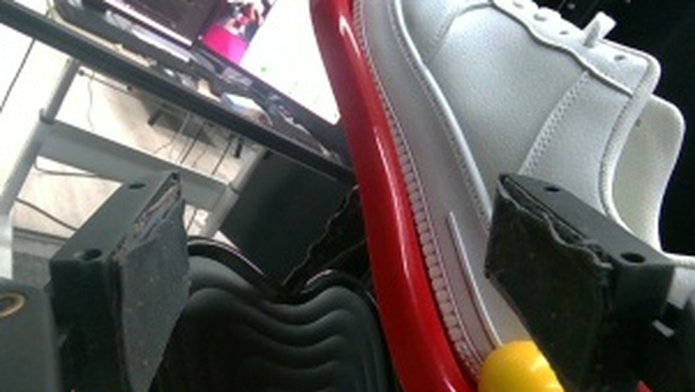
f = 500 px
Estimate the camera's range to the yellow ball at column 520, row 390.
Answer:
0.161 m.
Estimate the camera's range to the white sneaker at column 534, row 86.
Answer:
0.213 m.
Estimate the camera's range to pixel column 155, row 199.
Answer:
0.092 m.
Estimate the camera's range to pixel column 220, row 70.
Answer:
1.764 m.
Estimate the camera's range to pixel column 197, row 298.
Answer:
0.354 m.
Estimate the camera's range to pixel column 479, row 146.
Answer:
0.214 m.
